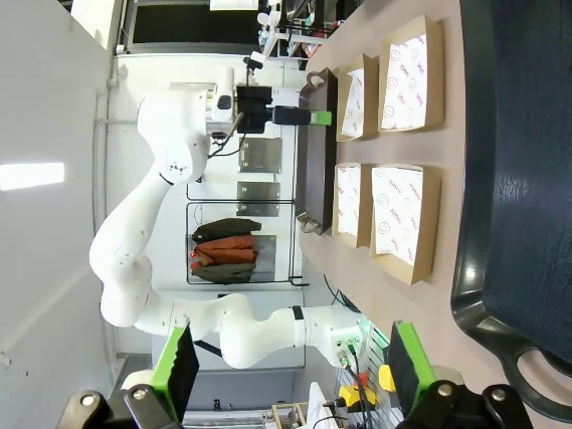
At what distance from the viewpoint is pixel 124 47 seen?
13.065 ft

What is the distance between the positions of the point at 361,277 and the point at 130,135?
4.11 meters

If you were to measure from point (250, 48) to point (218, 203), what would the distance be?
6.428ft

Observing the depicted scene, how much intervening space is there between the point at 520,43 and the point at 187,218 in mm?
4256

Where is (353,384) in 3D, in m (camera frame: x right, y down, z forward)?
(0.183, 0.458, 0.900)

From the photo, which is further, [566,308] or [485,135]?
[485,135]

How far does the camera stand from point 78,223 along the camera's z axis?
3338 mm

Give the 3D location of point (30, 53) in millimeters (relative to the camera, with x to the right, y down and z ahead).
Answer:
(-1928, -1247, 2090)

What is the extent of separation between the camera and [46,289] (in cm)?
259.5

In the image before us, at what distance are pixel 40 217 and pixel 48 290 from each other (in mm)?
642

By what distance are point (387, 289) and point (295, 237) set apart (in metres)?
3.93

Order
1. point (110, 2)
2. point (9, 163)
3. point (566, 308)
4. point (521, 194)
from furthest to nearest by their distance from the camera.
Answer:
point (110, 2)
point (9, 163)
point (521, 194)
point (566, 308)

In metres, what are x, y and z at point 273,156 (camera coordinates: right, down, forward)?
(-0.144, -0.701, 4.334)

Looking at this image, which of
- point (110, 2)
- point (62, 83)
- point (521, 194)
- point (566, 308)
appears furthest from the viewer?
point (110, 2)

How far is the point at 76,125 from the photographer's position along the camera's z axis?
316.1cm

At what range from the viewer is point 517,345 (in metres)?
0.26

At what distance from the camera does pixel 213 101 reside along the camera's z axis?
0.59 m

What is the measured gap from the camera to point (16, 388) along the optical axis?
1902 mm

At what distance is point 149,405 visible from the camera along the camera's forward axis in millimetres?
85

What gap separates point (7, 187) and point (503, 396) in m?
2.80

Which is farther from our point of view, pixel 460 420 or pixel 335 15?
pixel 335 15

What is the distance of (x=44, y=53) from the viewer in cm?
230.6

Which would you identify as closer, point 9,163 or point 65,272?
point 9,163
